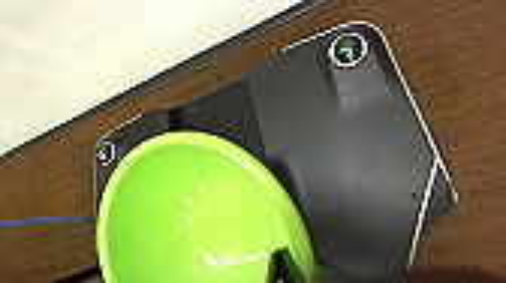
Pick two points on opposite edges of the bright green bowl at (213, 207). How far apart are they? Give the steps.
True size ≈ 10.4 cm
Edge pixels: (100, 207), (293, 207)
Size in the image = 293 - 100 = 193 px
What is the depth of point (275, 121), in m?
0.461
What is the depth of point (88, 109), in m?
0.933
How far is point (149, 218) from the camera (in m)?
0.161
